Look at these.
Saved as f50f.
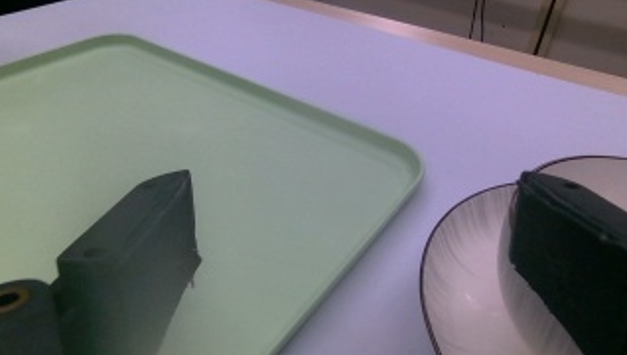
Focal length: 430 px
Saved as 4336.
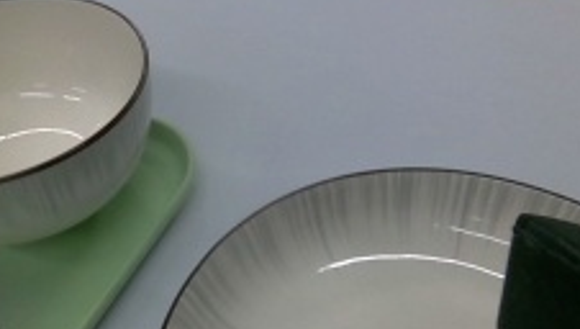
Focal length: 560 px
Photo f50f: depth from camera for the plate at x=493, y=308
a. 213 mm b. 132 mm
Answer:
a.
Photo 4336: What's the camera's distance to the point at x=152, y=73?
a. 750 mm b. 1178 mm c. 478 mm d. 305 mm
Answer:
d.
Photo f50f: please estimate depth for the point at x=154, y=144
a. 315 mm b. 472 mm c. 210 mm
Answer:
a.
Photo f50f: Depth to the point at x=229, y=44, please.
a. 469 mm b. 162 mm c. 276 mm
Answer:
a.
